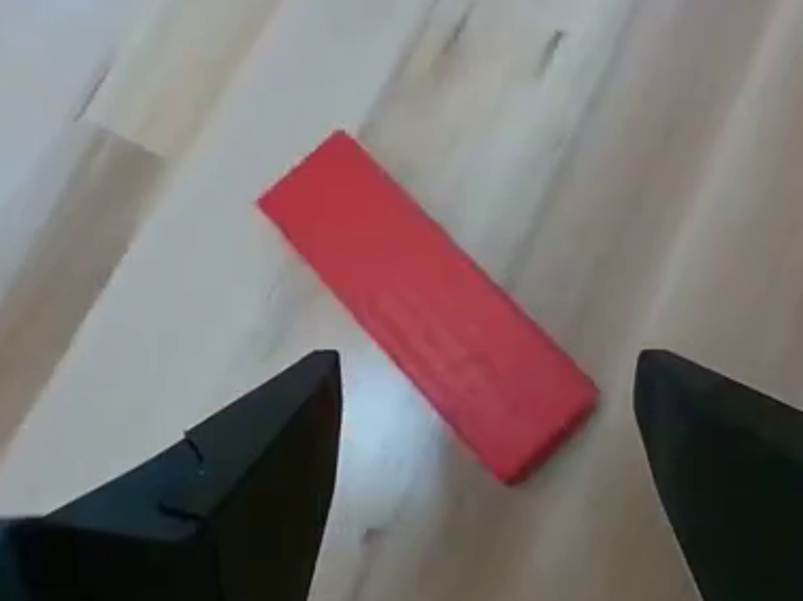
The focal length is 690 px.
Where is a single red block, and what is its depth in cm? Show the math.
Pixel: (422, 329)
Opposite edges: (304, 159), (557, 446)
Span in pixels = √((557 − 304)² + (446 − 159)²) = 383 px
True span ≈ 9.2 cm
Distance from the camera = focal length × true span ÷ span in pixels = 690 × 9.2 ÷ 383 = 16.6 cm
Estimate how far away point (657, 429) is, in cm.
9.6
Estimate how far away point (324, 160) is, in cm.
17.3
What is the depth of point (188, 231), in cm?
18.7
